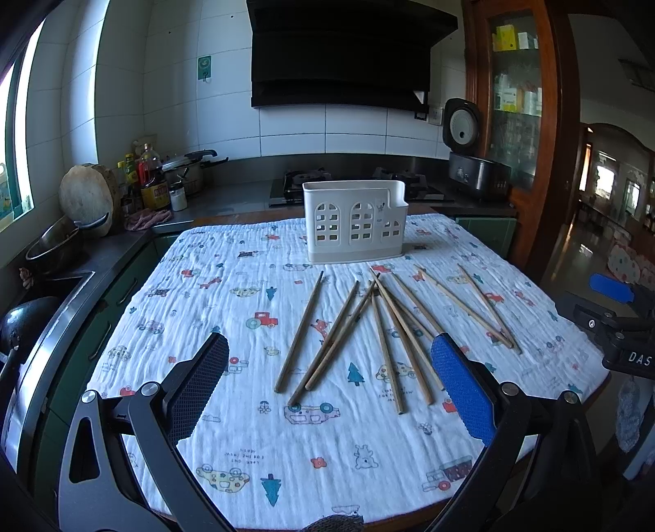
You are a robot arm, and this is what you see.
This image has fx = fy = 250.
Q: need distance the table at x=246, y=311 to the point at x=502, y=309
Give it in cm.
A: approximately 40.9 cm
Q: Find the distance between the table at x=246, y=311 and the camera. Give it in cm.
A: approximately 35.4 cm
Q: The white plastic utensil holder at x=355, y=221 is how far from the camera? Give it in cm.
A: approximately 44.0 cm
